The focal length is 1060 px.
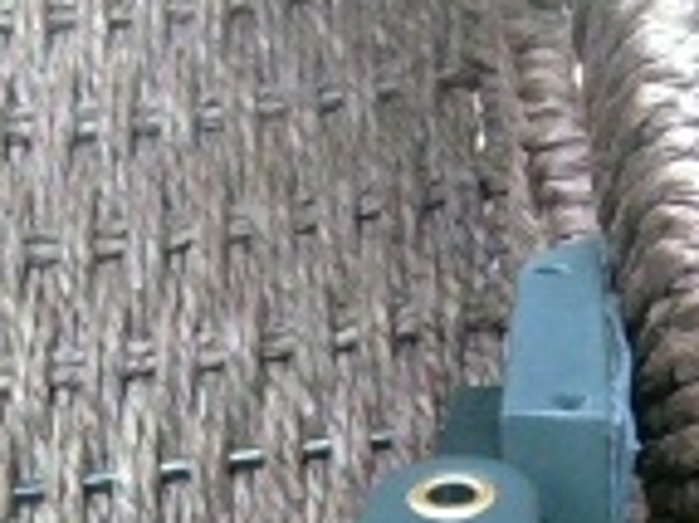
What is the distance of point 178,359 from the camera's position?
18.2 centimetres

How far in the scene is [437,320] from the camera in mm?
178

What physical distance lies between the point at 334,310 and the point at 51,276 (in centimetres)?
4.8

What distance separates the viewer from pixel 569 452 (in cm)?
7.5

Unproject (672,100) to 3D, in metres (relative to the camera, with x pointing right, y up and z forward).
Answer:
(0.029, 0.015, 0.093)

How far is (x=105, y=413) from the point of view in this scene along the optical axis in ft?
0.59

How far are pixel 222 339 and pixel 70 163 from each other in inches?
1.72

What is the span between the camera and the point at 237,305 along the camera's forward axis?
185 millimetres

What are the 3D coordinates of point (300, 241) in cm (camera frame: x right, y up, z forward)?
(-0.7, 0.3, 18.8)

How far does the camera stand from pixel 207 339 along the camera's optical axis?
0.600 ft

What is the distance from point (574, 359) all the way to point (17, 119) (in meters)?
0.15

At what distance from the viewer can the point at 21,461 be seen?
179mm

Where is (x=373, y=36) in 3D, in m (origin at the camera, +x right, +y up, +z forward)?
(0.005, 0.041, 0.203)

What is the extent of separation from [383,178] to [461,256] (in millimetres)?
21

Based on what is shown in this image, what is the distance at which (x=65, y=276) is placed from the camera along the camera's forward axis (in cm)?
19.1

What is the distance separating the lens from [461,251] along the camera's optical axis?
0.18 meters
